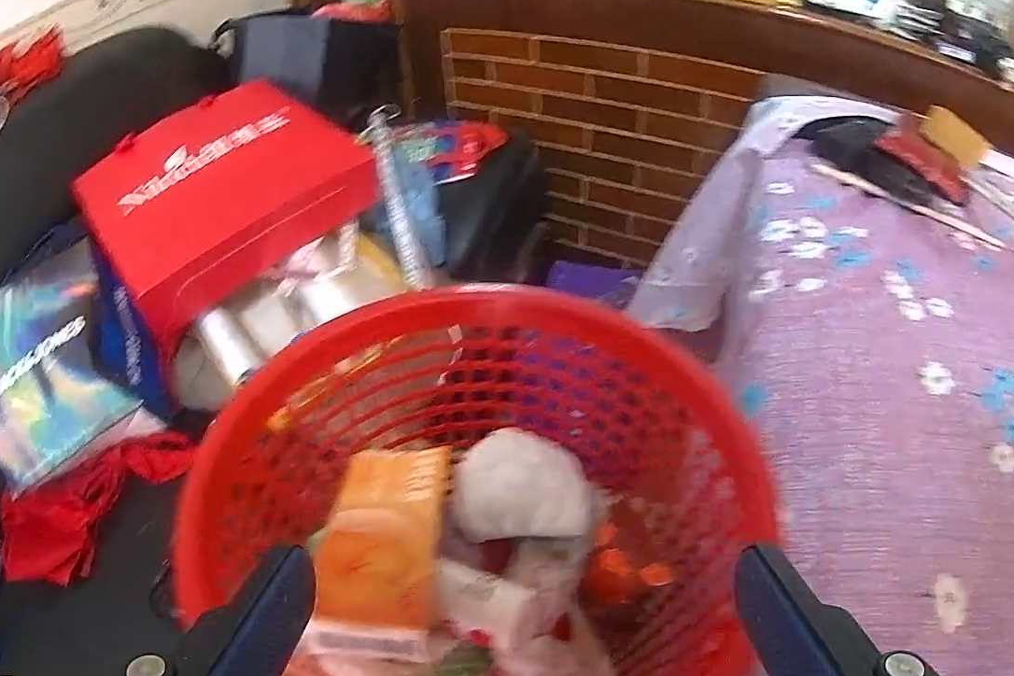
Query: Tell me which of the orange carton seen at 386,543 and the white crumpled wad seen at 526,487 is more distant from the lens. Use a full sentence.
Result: In this photo, of the orange carton seen at 386,543 and the white crumpled wad seen at 526,487, the more distant one is the white crumpled wad.
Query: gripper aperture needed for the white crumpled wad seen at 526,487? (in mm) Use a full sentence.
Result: Edge to edge, the white crumpled wad seen at 526,487 spans 65 millimeters.
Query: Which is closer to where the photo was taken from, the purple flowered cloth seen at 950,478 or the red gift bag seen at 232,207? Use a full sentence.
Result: Of the purple flowered cloth seen at 950,478 and the red gift bag seen at 232,207, the lower depth value goes to the purple flowered cloth.
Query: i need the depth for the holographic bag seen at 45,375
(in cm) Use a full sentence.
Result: The holographic bag seen at 45,375 lies at roughly 51.7 centimeters from the camera.
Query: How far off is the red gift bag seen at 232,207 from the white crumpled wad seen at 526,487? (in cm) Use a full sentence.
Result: The direct distance between the white crumpled wad seen at 526,487 and the red gift bag seen at 232,207 works out to 56.3 centimeters.
